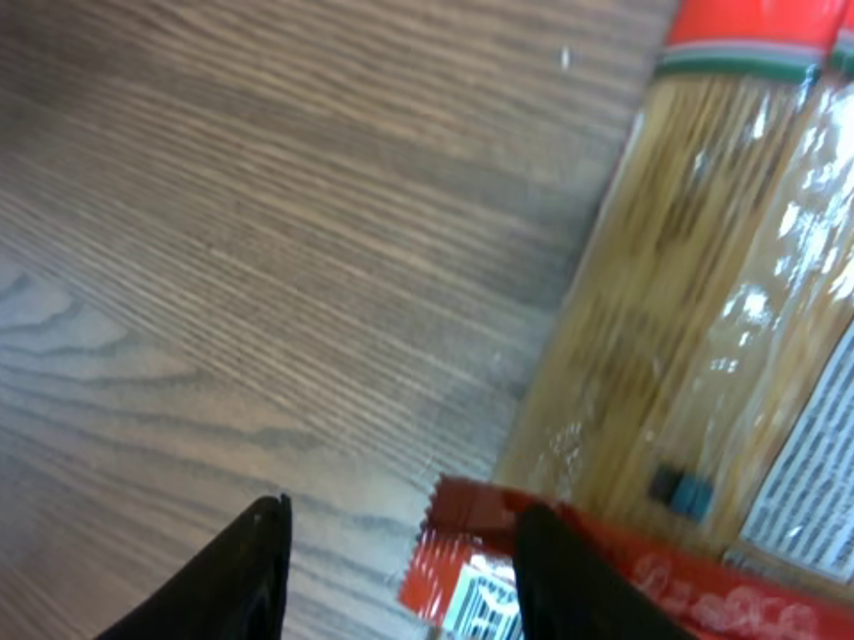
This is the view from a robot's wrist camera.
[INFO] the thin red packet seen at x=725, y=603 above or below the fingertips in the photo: Below.
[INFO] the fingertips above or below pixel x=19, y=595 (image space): Above.
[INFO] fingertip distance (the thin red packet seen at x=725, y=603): 2.2 inches.
